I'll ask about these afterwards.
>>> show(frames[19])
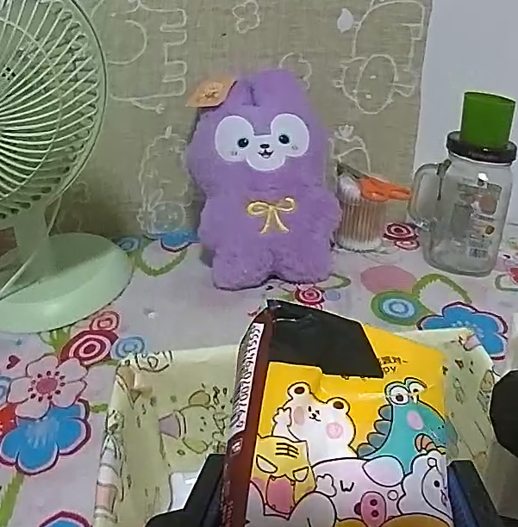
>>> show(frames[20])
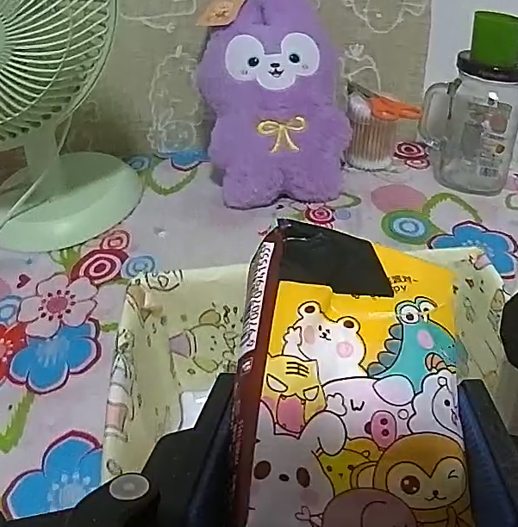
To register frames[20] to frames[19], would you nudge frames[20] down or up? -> Down.
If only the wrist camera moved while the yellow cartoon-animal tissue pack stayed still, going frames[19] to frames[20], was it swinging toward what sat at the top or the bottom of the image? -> The bottom.
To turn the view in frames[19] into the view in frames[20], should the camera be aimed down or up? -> Down.
